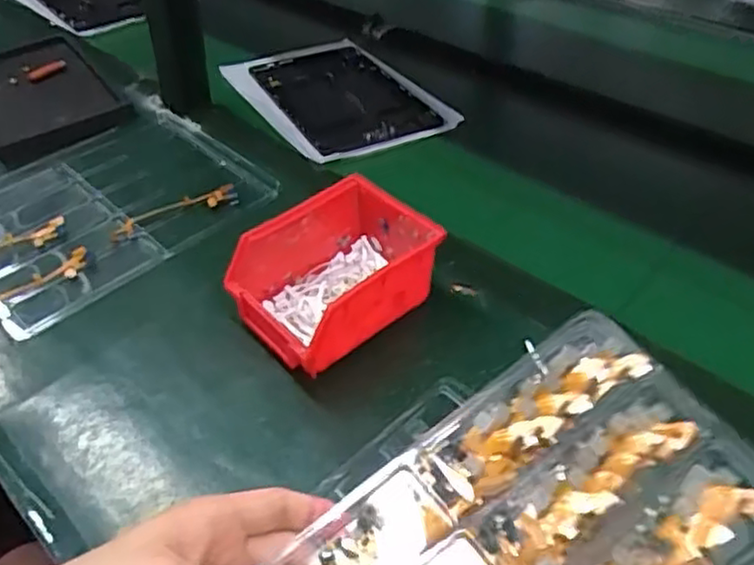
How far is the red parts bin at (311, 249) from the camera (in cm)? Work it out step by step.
Endpoints: (252, 333), (425, 215)
Actual size ~ 16.2 cm
Size in pixels = sqrt((425 - 252)**2 + (333 - 215)**2) = 209 px
Focal length ~ 690 px
Depth = focal length * actual size / size in pixels = 690 * 16.2 / 209 = 53.5 cm
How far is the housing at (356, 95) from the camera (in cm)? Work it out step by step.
Endpoints: (219, 67), (462, 120)
Actual size ~ 30.8 cm
Size in pixels = sqrt((462 - 219)**2 + (120 - 67)**2) = 249 px
Depth = focal length * actual size / size in pixels = 690 * 30.8 / 249 = 85.3 cm
